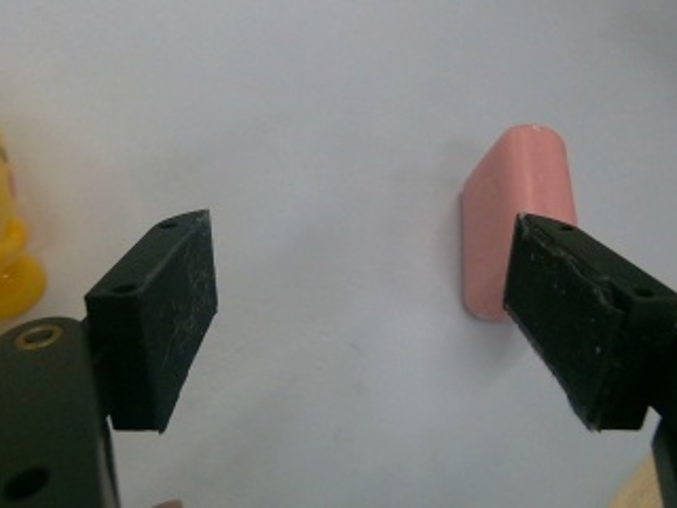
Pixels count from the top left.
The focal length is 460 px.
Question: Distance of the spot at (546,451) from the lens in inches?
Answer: 7.6 inches.

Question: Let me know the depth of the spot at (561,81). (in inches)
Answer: 12.0 inches.

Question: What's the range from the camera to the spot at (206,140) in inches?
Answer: 9.0 inches.

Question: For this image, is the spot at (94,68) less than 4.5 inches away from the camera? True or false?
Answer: False.

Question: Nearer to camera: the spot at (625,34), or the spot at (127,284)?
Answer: The spot at (127,284).

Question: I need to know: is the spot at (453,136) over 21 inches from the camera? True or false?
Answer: False.

